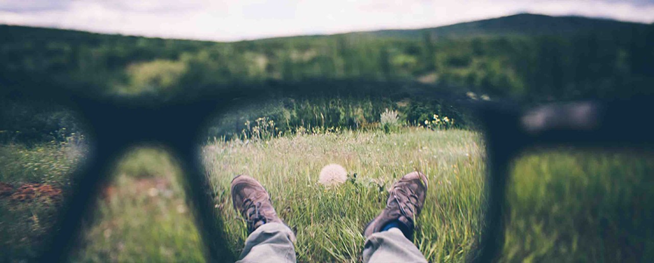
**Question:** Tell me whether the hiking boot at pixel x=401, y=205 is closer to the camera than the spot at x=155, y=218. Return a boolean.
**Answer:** false

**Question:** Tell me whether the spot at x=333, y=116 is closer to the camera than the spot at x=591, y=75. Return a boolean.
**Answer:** false

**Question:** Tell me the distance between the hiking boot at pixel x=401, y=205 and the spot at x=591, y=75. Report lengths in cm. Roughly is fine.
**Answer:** Roughly 62 cm in a straight line.

